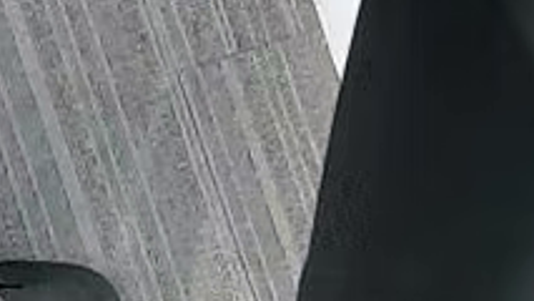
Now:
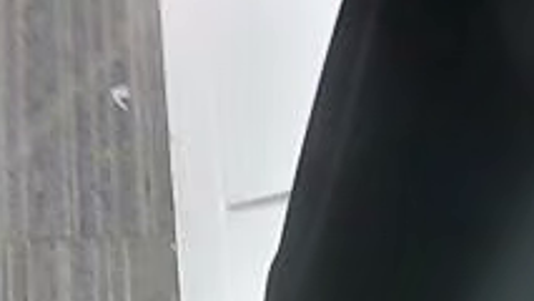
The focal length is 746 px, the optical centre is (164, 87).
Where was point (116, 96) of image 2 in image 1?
out of view
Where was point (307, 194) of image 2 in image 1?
on the gripper
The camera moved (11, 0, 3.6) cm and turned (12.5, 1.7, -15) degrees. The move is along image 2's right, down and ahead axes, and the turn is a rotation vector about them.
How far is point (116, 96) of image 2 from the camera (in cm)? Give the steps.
In image 1: out of view, so can't triangulate
Depth by eye ≈ 69.0 cm
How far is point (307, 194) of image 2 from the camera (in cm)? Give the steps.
In image 1: it moves with the camera, so can't triangulate
Depth by eye ≈ 7.0 cm
